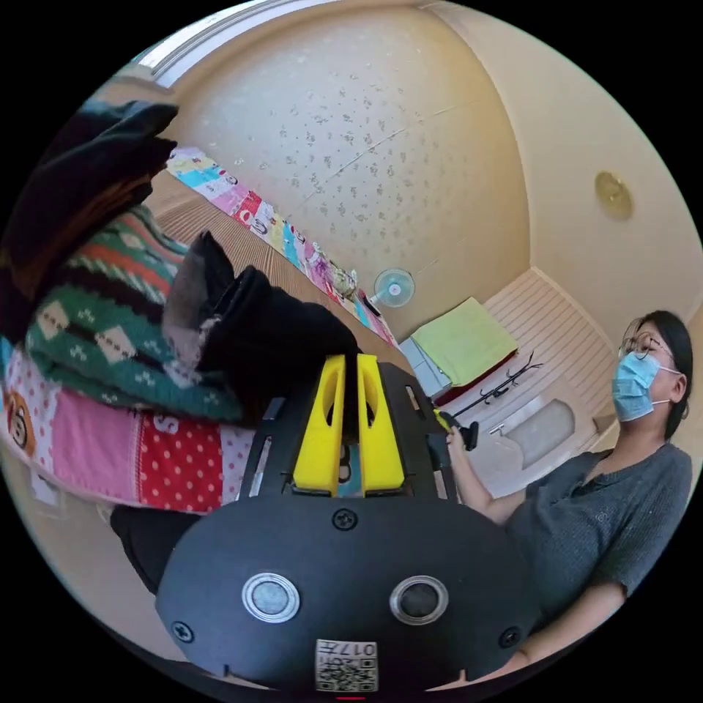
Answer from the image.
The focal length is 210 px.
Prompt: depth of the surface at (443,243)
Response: Approximately 1.67 m

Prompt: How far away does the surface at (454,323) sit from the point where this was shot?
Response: Approximately 2.29 m

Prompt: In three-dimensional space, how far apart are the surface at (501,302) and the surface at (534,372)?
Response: Approximately 1.04 m

